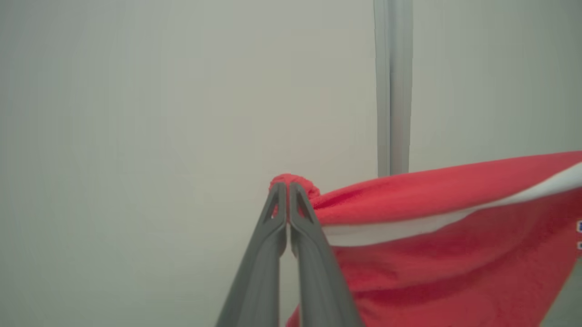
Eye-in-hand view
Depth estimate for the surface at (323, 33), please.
32.8 cm
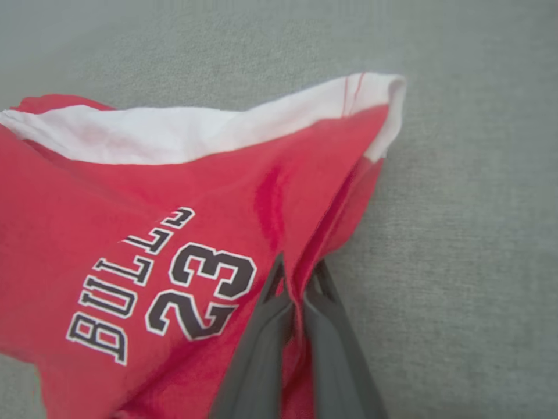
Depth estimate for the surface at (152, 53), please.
23.3 cm
